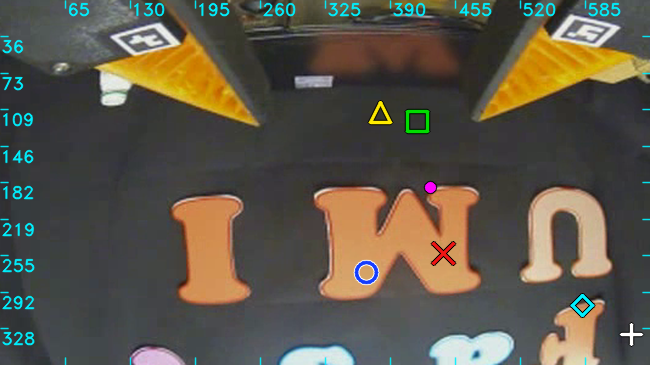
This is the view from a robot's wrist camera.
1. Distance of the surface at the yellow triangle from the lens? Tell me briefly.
The camera is 929 millimetres from the surface at the yellow triangle.
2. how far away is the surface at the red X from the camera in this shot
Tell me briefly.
Somewhere near 905 millimetres.
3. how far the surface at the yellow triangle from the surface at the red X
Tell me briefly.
I get 414 millimetres.
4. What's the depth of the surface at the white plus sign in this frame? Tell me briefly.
That's 911 millimetres.
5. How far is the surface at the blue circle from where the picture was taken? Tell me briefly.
Maybe 898 millimetres.
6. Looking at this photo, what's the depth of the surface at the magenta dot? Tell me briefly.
Depth: 920 millimetres.
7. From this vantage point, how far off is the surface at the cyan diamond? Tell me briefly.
Close to 913 millimetres.
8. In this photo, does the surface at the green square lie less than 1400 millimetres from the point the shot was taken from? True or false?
True
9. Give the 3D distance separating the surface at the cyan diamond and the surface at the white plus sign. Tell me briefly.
About 283 millimetres.
